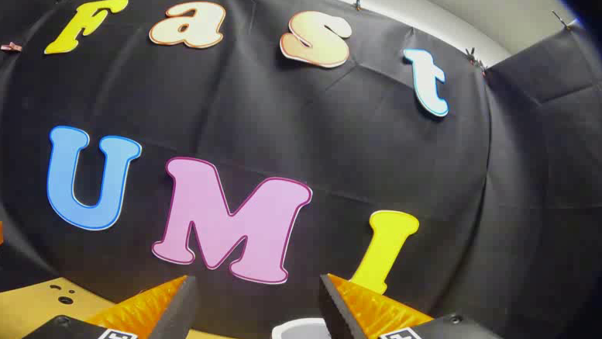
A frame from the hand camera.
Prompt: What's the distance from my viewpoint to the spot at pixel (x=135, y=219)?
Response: 55.3 centimetres

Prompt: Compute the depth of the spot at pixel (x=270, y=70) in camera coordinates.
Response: 66.2 centimetres

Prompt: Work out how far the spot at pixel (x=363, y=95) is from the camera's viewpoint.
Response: 69.6 centimetres

